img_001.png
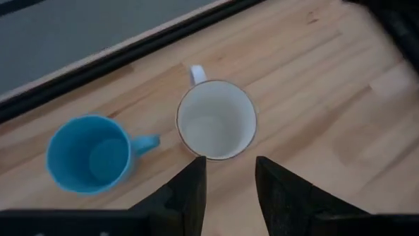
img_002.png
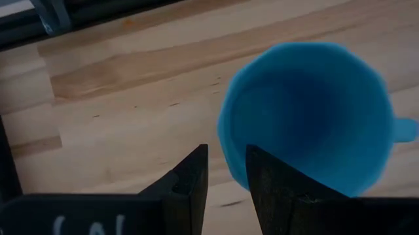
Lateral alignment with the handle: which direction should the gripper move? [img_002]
right
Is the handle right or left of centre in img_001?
left
